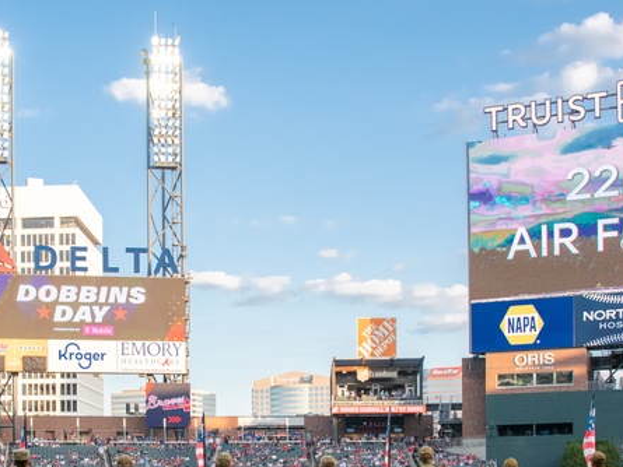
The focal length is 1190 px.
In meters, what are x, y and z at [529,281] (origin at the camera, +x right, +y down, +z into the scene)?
(12.22, 2.76, 68.10)

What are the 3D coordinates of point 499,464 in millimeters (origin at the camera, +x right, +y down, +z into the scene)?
(10633, 13174, 67905)

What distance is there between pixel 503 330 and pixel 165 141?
84.5 ft

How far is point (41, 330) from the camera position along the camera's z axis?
221ft

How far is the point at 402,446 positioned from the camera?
253 ft

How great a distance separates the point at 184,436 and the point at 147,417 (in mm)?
2896

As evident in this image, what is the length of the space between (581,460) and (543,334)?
24.5 ft

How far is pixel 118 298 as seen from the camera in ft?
228

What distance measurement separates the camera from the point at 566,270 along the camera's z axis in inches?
2654

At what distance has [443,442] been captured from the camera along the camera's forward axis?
79331 millimetres

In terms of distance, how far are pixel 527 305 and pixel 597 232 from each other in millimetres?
5585

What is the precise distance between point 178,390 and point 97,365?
978 centimetres

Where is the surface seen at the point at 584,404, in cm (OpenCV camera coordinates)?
(1554, 983, 6890)

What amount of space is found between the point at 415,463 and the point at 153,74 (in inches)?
1217

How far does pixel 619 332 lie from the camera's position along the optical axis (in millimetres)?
66174

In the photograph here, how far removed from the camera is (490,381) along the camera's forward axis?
2782 inches

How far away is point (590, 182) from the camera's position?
67.4m

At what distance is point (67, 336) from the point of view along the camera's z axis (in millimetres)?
67633
